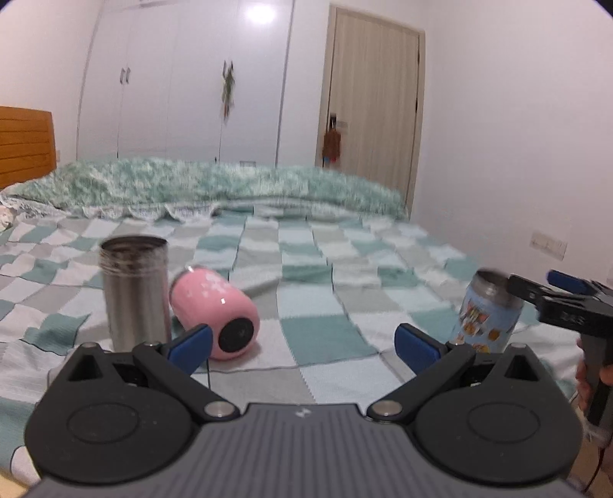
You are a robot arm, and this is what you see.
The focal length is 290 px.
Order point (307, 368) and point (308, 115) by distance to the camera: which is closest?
Point (307, 368).
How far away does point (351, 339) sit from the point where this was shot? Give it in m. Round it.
About 0.4 meters.
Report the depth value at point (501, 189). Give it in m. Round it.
About 1.5 meters.
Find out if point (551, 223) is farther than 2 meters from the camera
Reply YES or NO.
NO.
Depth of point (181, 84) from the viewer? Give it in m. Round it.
About 1.8 meters.
